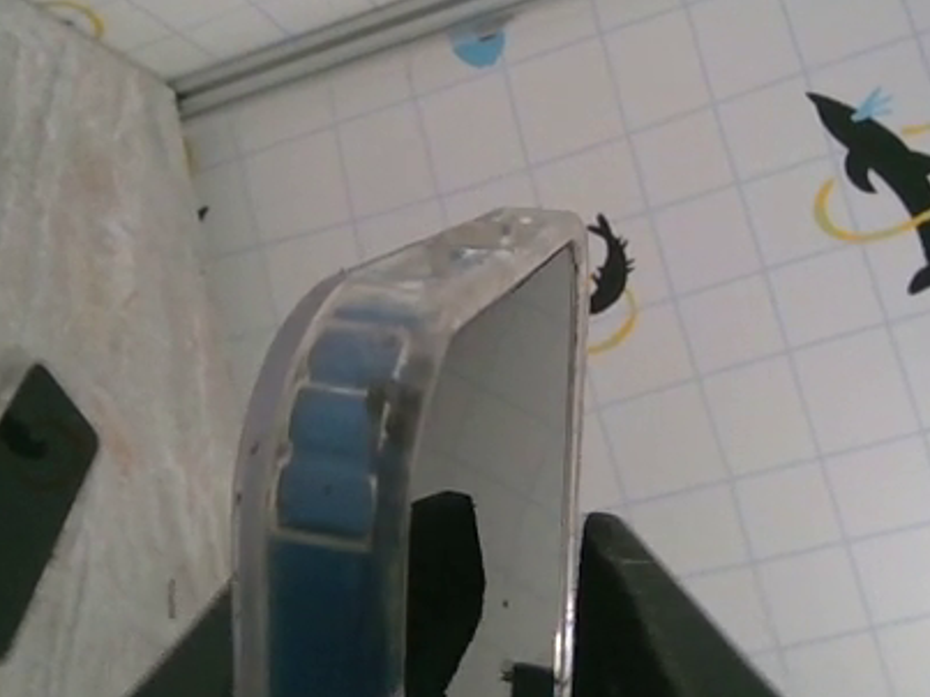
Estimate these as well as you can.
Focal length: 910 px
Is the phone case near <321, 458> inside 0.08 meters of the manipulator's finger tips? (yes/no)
yes

